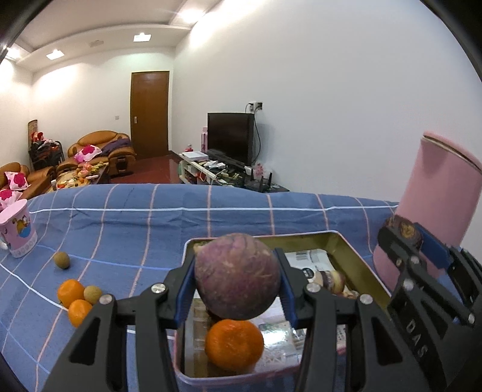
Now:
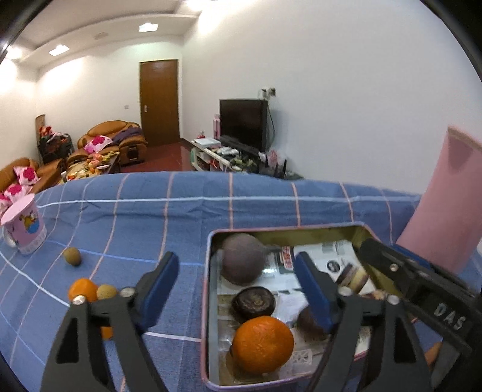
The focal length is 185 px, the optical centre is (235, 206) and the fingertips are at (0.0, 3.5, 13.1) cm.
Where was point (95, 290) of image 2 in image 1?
[82, 291]
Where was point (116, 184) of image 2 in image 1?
[104, 194]
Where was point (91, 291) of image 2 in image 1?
[79, 291]
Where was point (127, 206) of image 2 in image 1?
[113, 215]
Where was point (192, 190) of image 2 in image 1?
[173, 201]
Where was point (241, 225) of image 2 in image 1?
[218, 234]
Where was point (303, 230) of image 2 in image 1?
[277, 239]
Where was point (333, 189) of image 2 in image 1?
[309, 200]
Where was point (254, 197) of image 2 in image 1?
[230, 208]
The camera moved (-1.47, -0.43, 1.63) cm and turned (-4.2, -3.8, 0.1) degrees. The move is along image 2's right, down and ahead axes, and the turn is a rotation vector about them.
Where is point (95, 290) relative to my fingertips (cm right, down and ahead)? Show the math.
Match in image 1: (82, 291)
Lens distortion: too large to triangulate
Depth by eye ≈ 13.6 cm
Right of the camera ≈ -14.7 cm
Down from the camera ≈ 8.8 cm
Offset = (right, down, depth) - fingertips = (-14.7, 8.8, 13.6) - (0.0, 3.5, 13.1) = (-14.7, 5.3, 0.5) cm
Is that point where the fingertips would close? no
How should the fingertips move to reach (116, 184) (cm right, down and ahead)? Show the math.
Match in image 1: (104, 194)
Lens distortion: too large to triangulate
Depth by eye ≈ 26.2 cm
Right of the camera ≈ -20.1 cm
Down from the camera ≈ -3.7 cm
Offset = (right, down, depth) - fingertips = (-20.1, -3.7, 26.2) - (0.0, 3.5, 13.1) = (-20.1, -7.2, 13.1) cm
Is that point where the fingertips would close? no
